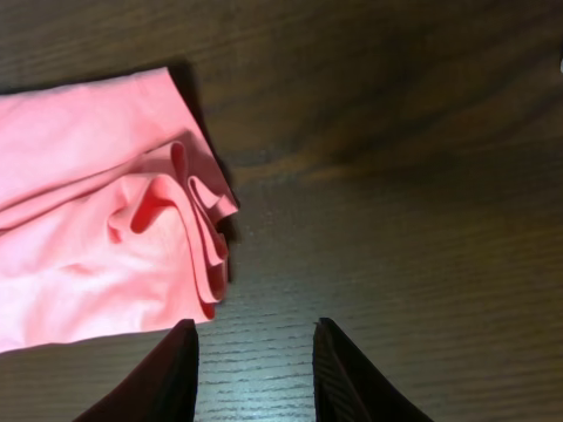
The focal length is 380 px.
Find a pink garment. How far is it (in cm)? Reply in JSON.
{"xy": [60, 198], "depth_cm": 22.1}
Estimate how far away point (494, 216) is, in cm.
18.5
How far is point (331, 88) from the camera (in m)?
0.201
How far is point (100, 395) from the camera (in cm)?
23.0
